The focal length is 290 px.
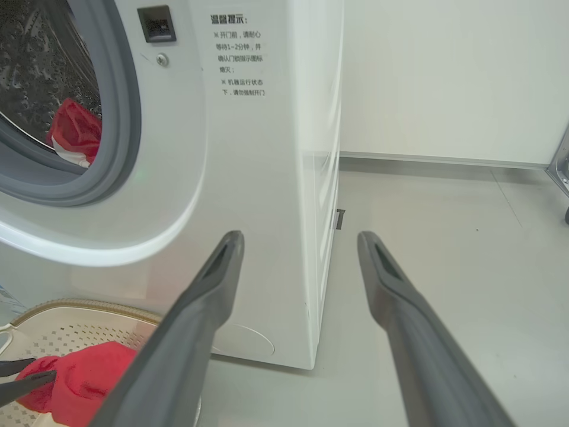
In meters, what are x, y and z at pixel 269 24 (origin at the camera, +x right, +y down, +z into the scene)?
(-0.008, -0.099, 0.151)

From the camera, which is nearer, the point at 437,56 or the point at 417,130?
the point at 437,56

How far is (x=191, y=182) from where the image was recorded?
0.810 ft

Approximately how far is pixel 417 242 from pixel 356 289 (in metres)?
0.191

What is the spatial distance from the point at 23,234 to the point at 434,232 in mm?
715

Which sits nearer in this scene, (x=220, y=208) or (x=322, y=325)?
(x=220, y=208)

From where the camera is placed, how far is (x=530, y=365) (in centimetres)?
41.2

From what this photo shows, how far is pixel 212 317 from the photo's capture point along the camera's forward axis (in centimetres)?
7.6

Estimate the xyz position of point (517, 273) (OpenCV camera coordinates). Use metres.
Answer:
(0.443, 0.115, 0.543)

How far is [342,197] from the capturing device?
767mm

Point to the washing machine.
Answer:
(242, 178)

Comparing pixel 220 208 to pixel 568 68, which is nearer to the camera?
pixel 220 208

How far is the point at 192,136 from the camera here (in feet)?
0.719

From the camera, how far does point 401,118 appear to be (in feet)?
2.340

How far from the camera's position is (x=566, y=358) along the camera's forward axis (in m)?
0.414

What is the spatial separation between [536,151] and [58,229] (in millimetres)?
961

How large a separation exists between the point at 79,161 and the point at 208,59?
27.2cm

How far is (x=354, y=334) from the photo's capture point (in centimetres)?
46.7
